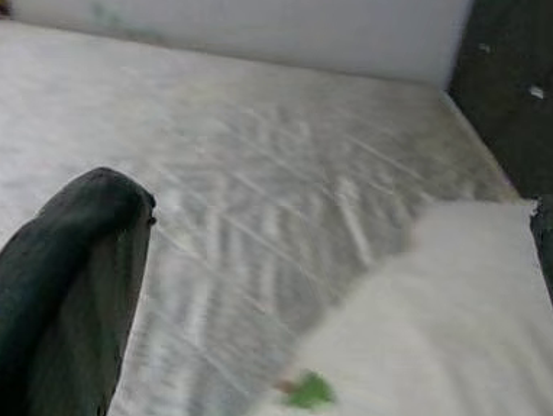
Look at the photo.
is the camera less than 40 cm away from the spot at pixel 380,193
No

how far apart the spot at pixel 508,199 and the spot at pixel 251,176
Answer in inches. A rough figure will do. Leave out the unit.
17

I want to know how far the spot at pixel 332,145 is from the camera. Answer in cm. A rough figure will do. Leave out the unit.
106

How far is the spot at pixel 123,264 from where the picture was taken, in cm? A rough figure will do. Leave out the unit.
9

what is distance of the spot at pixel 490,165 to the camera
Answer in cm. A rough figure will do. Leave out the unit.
108

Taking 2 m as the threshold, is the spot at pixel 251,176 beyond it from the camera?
No

